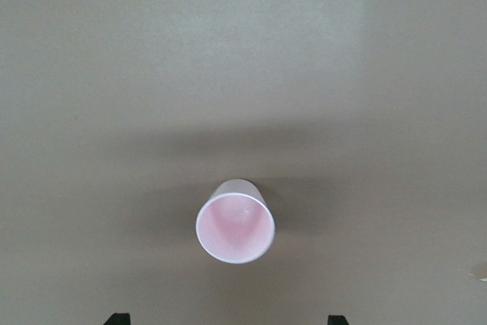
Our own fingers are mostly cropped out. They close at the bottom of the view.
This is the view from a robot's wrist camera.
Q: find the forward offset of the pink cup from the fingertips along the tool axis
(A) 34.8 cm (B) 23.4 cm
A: (B)
